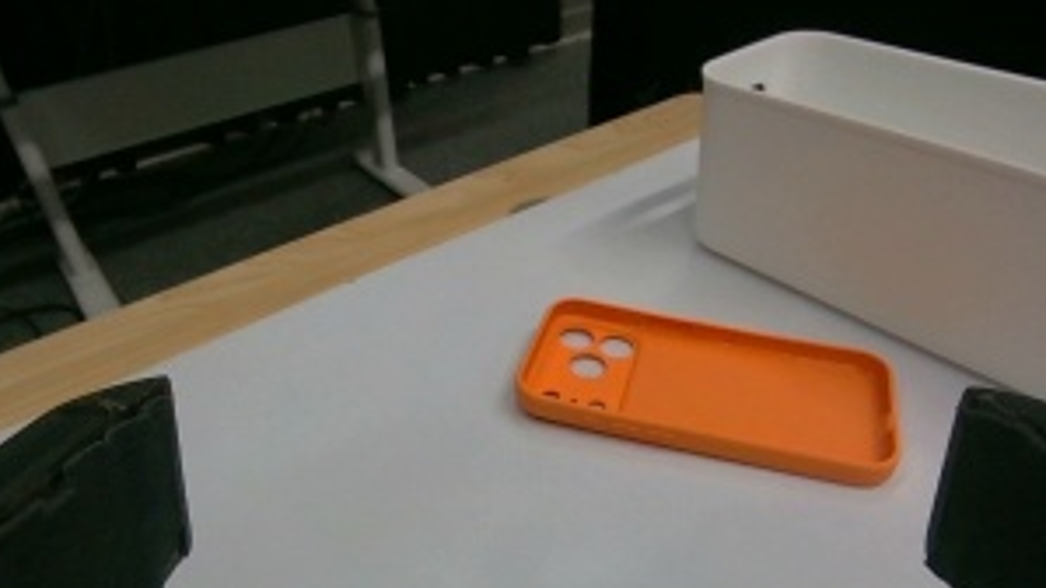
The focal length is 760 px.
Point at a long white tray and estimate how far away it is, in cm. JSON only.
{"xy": [970, 187], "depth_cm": 29.0}
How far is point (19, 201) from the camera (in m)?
1.899
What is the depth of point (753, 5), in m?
1.164
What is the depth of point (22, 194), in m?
1.900
